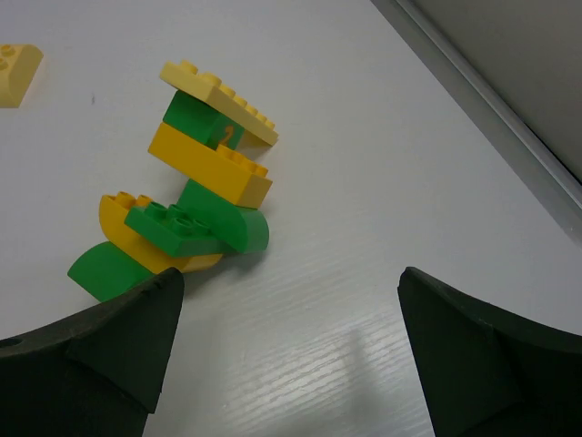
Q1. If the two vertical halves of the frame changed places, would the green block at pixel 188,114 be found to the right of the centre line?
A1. yes

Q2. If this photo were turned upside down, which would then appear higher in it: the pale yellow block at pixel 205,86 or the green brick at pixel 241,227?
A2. the green brick

